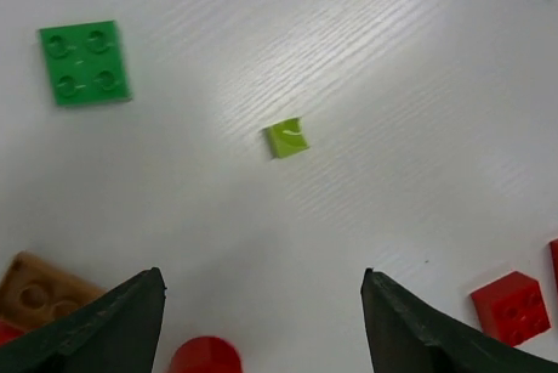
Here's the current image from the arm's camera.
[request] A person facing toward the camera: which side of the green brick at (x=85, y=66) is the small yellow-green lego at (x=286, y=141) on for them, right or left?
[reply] left
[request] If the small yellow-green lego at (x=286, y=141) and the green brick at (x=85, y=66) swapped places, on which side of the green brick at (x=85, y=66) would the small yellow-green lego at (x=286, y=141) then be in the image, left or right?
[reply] left
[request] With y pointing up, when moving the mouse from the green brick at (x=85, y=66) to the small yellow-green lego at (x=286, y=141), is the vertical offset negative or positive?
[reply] negative
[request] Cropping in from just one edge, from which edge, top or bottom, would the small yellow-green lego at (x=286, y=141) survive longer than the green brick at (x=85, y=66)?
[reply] top
